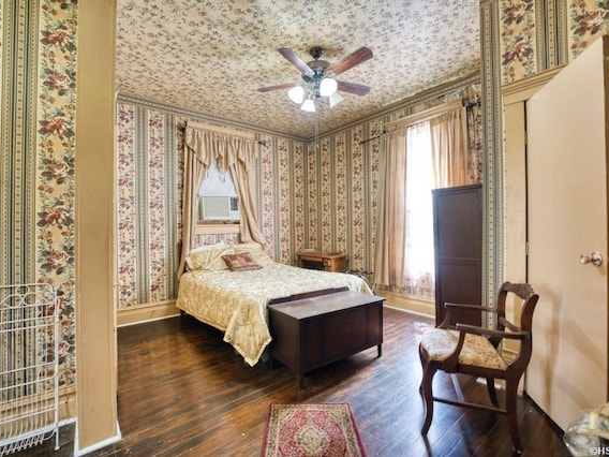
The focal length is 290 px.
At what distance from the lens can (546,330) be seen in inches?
71.7

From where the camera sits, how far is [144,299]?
3675mm

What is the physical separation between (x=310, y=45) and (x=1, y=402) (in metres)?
3.42

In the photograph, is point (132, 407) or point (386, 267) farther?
point (386, 267)

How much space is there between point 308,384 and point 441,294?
5.26ft

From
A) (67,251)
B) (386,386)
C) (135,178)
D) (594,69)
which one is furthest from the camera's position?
(135,178)

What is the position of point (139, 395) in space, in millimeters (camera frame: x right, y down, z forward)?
(-1184, 1196, 2005)

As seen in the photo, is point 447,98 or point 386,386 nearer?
point 386,386

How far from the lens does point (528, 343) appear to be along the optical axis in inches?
59.9

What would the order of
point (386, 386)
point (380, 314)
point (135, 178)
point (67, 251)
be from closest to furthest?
point (67, 251) → point (386, 386) → point (380, 314) → point (135, 178)

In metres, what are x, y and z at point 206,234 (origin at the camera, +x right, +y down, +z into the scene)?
(-1.47, 0.09, 4.20)

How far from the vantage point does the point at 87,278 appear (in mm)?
1476

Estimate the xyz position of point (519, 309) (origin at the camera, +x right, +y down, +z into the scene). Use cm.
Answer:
(148, 56, 205)

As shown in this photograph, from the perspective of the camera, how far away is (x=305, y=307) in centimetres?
241

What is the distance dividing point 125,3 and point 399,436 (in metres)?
3.45

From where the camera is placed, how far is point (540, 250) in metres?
1.86

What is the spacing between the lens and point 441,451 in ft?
4.97

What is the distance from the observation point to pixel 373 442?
1.57m

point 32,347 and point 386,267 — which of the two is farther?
point 386,267

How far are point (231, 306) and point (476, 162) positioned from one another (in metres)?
3.13

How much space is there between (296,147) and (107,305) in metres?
4.37

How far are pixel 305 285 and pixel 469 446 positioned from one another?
166 centimetres

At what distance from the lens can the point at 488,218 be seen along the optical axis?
2.18m
